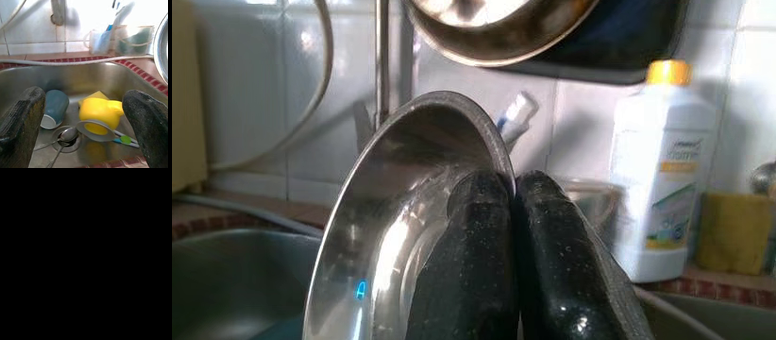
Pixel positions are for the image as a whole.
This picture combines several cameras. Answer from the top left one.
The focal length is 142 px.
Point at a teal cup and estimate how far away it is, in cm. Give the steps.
Pixel: (54, 107)
Edge pixels: (52, 129), (58, 90)
Size in pixels = √((58 - 52)² + (129 - 90)²) = 39 px
Physical size ≈ 10.9 cm
Distance from the camera = focal length × physical size / size in pixels = 142 × 10.9 / 39 = 39.7 cm
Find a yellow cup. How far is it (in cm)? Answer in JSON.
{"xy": [99, 112], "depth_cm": 32.6}
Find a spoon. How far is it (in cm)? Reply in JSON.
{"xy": [66, 134], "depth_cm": 37.9}
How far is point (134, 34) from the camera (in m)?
0.397
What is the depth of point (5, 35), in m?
0.430
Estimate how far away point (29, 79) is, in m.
0.419
